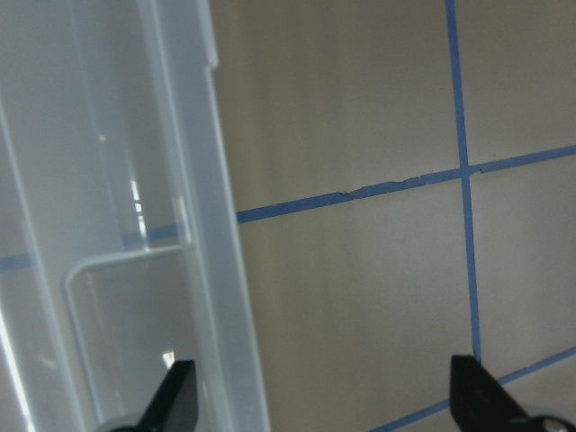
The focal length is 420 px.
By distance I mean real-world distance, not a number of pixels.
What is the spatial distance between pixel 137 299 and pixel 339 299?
17.4 centimetres

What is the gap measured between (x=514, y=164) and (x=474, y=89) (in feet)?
0.297

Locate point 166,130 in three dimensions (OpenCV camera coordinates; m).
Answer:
(-0.092, -0.064, 0.313)

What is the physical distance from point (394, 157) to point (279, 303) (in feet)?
0.545

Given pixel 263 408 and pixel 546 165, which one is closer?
pixel 263 408

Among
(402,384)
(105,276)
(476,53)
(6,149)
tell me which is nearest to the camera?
(6,149)

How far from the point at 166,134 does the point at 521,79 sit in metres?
0.345

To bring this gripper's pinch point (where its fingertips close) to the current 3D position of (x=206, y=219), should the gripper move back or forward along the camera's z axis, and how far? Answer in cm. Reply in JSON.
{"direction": "forward", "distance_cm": 17.2}

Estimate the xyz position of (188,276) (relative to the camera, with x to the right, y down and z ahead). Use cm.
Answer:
(-8.1, 4.8, 33.4)

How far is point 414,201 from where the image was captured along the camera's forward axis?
39.2 cm

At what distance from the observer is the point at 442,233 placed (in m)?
0.408

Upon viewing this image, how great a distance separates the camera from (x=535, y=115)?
0.425m

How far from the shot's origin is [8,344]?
298 mm

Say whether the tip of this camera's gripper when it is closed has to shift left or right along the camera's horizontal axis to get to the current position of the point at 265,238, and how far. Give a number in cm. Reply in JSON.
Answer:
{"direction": "left", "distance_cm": 3.2}

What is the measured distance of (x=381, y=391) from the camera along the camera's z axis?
411 mm

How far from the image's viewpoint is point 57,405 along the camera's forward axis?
315 mm

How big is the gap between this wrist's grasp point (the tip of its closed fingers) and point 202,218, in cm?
19.7

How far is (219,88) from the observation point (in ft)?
1.053

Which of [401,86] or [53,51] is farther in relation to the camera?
[401,86]

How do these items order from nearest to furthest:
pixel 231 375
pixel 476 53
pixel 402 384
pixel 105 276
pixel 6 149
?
1. pixel 6 149
2. pixel 105 276
3. pixel 231 375
4. pixel 476 53
5. pixel 402 384

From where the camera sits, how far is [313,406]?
1.274ft

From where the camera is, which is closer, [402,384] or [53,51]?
[53,51]

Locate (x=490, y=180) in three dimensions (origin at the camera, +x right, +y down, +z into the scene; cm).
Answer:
(20.1, -3.6, 41.8)

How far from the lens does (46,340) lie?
1.005 ft

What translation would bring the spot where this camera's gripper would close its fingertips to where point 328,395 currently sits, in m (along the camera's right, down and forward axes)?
(0.024, 0.110, 0.232)

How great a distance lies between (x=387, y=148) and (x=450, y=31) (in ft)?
0.400

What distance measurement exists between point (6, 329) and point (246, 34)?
279mm
